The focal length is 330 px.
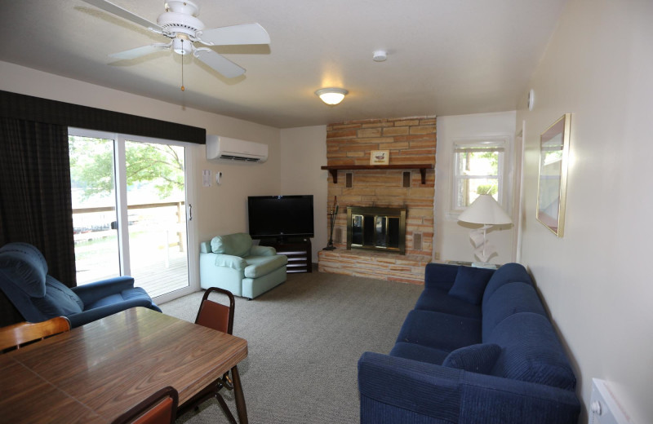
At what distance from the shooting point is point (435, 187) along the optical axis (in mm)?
5125

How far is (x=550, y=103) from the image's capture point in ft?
7.02

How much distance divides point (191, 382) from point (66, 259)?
8.30 feet

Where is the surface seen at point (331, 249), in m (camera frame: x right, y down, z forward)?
(0.09, 0.64, 5.62)

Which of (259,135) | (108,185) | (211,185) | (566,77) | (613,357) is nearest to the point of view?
(613,357)

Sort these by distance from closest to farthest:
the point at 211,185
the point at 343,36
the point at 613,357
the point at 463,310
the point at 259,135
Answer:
the point at 613,357 < the point at 343,36 < the point at 463,310 < the point at 211,185 < the point at 259,135

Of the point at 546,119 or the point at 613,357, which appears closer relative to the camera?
the point at 613,357

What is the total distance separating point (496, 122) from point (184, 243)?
185 inches

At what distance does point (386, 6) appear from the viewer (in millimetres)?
1817

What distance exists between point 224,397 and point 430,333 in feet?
5.05

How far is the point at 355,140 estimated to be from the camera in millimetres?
5492

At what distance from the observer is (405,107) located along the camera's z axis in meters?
4.37

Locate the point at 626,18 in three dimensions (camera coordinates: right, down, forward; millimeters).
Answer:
(927, -599, 1005)

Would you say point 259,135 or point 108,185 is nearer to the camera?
point 108,185

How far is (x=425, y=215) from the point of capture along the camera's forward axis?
5.11 m

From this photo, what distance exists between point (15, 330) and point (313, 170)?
4.74m

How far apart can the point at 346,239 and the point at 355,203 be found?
653mm

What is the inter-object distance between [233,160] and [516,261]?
4.12 metres

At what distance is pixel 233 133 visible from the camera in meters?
5.07

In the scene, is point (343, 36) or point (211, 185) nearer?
point (343, 36)

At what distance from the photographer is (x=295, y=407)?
87.3 inches

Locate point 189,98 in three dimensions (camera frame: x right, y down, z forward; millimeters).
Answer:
(-1608, -1339, 3826)

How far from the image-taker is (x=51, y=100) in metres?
2.87
